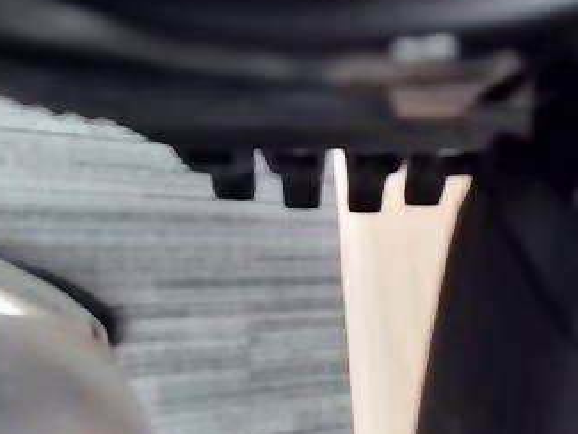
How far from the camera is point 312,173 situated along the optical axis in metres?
0.133

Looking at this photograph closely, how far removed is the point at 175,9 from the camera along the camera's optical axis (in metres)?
0.044

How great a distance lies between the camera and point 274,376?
1.947 ft

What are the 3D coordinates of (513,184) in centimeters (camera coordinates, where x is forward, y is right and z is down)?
(5.1, 2.2, -0.3)

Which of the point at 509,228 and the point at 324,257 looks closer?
the point at 509,228

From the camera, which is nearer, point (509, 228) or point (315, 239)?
point (509, 228)

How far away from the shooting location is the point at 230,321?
1.943ft

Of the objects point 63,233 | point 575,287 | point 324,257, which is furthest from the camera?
point 324,257

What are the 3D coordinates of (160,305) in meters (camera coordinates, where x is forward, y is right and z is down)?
(0.575, -0.132, 0.093)

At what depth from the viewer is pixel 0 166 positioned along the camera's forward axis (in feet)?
1.842

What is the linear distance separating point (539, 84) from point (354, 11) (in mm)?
19

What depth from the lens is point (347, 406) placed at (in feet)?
2.003

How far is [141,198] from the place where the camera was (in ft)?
1.955

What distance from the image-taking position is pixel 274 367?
1.954ft

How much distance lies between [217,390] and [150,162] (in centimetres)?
25.8

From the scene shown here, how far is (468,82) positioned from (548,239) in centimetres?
1.6

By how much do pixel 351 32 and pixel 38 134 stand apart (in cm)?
60.1

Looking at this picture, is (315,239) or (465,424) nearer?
(465,424)

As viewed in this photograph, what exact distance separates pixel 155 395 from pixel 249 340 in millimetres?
107

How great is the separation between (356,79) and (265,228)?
1.923ft

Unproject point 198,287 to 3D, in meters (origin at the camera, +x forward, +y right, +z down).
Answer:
(0.592, -0.097, 0.078)

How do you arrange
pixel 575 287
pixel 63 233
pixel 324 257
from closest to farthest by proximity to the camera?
pixel 575 287, pixel 63 233, pixel 324 257

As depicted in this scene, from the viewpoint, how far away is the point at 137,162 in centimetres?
60.5
